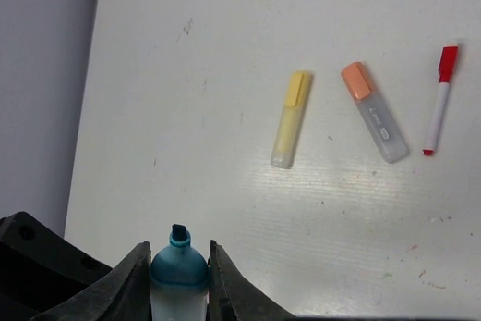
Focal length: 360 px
<question>If a scanner read the photo column by column starting from the right, which would it reach first: the yellow-capped pen located at <292, 117> or the orange-capped pen located at <375, 124>?</question>
<answer>the orange-capped pen</answer>
<question>To switch this shot from landscape to portrait, suppose you rotate it a quarter turn to the right, clockwise. Would the orange-capped pen located at <375, 124> then sit above or below the yellow-capped pen located at <292, 117>?</question>
<answer>below</answer>
<question>To make the centring error on the thin red capped pen located at <439, 101> worse, should the camera be rotated right or left?</question>
<answer>left</answer>
<question>If the thin red capped pen located at <439, 101> were shoved to the right across the picture, would it head toward the edge or the middle?</question>
<answer>the edge</answer>
